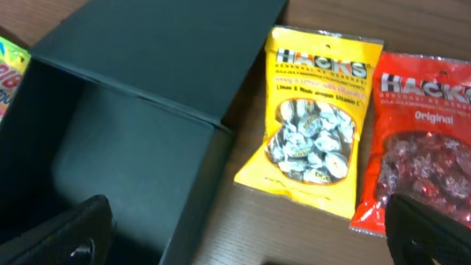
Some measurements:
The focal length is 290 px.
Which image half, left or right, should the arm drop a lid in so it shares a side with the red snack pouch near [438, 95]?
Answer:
right
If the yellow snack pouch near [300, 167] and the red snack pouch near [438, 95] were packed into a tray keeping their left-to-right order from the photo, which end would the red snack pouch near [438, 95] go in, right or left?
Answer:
right
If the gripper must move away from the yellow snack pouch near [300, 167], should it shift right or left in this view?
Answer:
left
